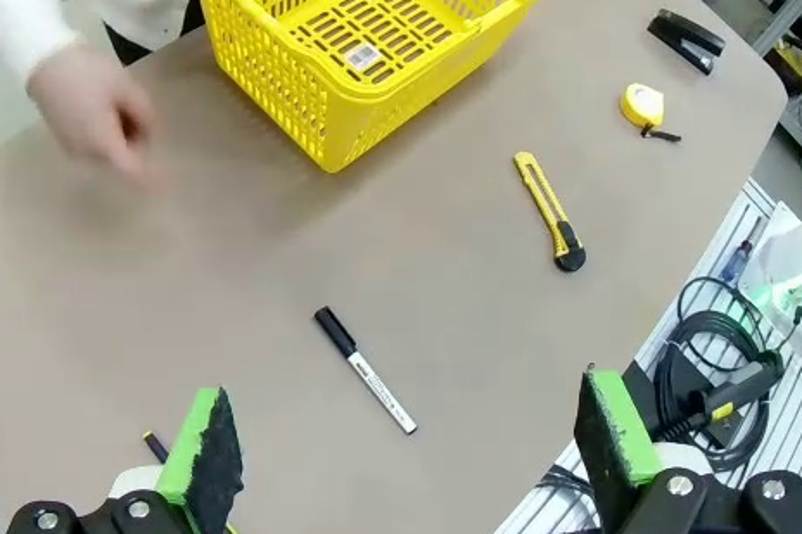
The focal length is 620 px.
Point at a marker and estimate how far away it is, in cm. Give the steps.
Pixel: (325, 315)
Opposite edges: (319, 309), (412, 432)
Span in pixels = sqrt((412 - 319)**2 + (432 - 309)**2) = 154 px
Physical span ~ 13.7 cm
Distance from the camera = focal length * physical span / span in pixels = 620 * 13.7 / 154 = 55.2 cm
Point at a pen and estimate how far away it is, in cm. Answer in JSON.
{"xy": [149, 436], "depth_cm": 47.0}
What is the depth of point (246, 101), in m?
0.65
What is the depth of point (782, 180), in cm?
213.6
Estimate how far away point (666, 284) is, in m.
0.66
